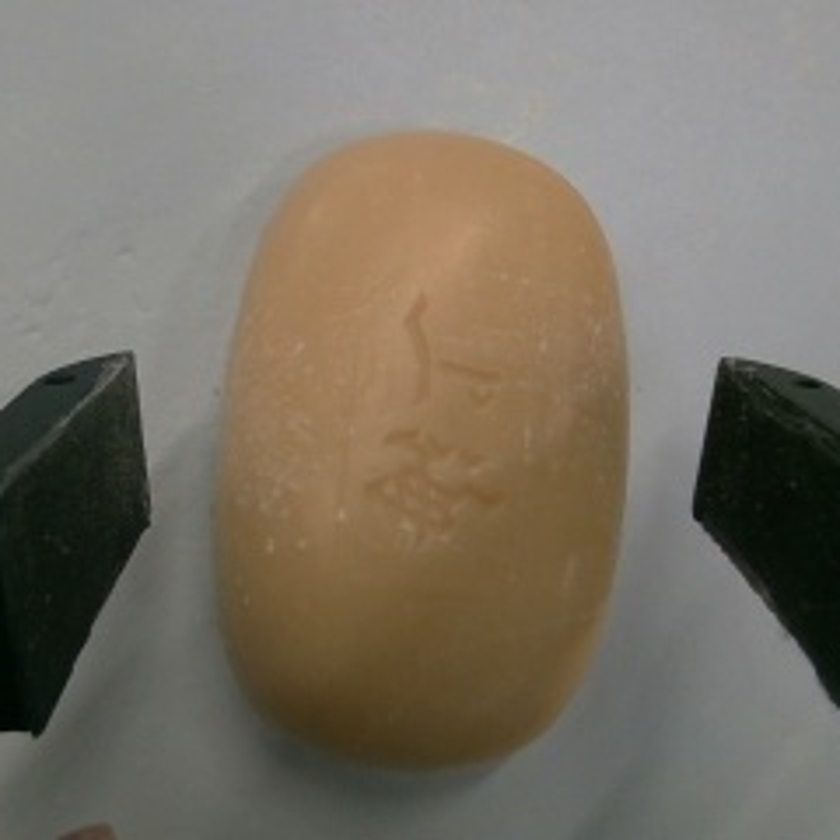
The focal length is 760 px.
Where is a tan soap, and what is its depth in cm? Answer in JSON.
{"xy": [421, 446], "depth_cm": 8.4}
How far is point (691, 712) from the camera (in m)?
0.126
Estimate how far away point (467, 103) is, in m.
0.135
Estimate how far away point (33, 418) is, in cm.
8.4
